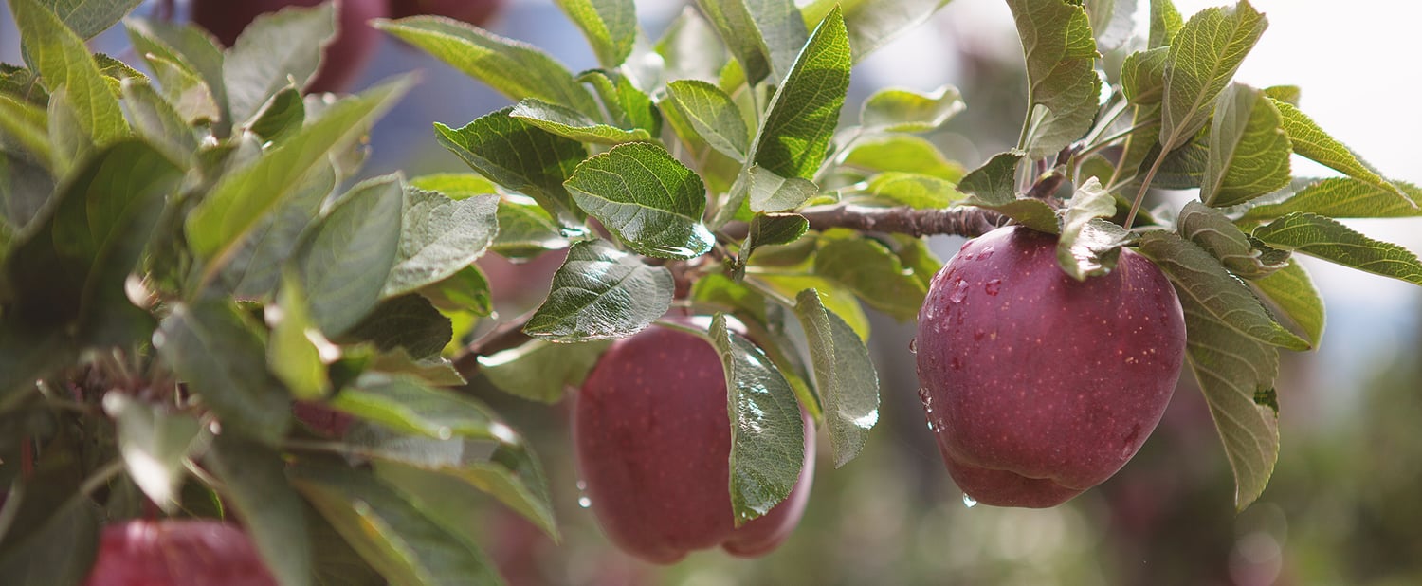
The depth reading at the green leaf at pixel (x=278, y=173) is 36 cm.
